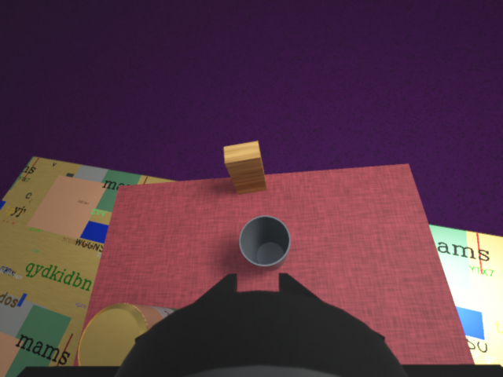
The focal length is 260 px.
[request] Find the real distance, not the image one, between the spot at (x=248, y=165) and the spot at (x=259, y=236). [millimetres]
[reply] 87
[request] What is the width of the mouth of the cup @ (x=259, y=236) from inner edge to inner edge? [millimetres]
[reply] 49
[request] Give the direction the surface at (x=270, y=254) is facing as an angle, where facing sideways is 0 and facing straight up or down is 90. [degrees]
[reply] 90
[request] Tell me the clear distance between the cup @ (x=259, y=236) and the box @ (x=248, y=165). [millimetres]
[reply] 67
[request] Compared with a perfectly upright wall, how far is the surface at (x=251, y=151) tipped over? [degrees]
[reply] 90
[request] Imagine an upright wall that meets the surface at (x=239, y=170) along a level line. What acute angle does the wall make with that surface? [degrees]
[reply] 0
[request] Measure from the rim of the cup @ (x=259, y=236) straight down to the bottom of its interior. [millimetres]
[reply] 74
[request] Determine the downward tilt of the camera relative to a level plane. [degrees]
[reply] 62
